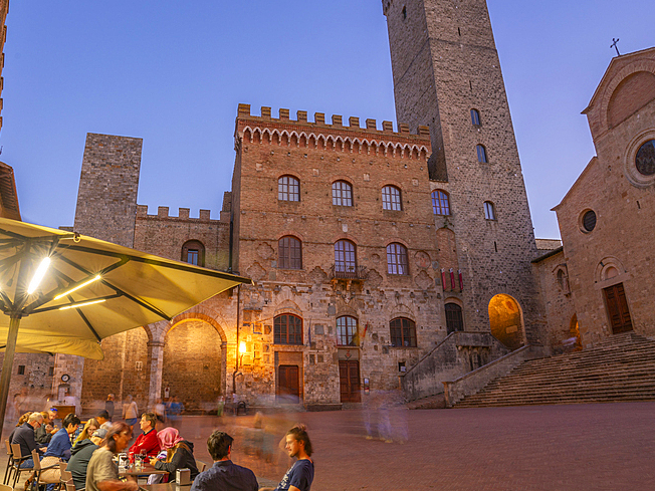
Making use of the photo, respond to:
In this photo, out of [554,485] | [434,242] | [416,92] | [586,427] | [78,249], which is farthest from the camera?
[416,92]

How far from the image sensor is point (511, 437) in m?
9.14

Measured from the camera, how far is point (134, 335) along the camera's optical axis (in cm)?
1953

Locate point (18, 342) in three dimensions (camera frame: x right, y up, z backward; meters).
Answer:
(-4.11, -1.30, -5.63)

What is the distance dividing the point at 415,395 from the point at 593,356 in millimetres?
6778

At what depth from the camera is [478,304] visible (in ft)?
79.8

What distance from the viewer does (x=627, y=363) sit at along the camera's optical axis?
1691 centimetres

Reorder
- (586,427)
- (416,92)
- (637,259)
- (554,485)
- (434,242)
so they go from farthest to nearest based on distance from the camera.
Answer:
(416,92) > (434,242) > (637,259) > (586,427) > (554,485)

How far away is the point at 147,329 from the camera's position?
19135 millimetres

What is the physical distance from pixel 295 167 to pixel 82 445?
2014 cm

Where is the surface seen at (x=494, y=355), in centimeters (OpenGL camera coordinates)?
(752, -510, -2201)

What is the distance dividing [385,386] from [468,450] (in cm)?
1330

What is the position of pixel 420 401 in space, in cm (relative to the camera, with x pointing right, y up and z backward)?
(377, -653, -1963)

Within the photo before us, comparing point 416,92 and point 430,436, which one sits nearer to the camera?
point 430,436

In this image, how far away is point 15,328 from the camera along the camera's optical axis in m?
3.50

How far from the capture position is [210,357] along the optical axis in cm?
2189

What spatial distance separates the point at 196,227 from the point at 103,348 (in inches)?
302

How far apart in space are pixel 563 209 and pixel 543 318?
5719mm

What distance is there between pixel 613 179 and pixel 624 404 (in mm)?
12260

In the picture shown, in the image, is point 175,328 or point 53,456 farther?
point 175,328

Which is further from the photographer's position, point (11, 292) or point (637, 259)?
point (637, 259)

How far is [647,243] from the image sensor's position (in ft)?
67.2

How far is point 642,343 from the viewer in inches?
715
